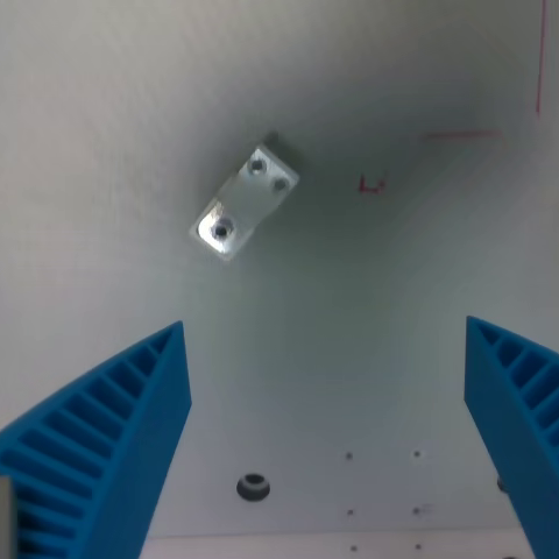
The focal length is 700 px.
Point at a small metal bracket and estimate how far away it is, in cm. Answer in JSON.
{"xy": [260, 186], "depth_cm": 29.0}
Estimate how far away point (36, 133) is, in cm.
30.8
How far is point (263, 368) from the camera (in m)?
0.352
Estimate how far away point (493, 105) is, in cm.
30.5
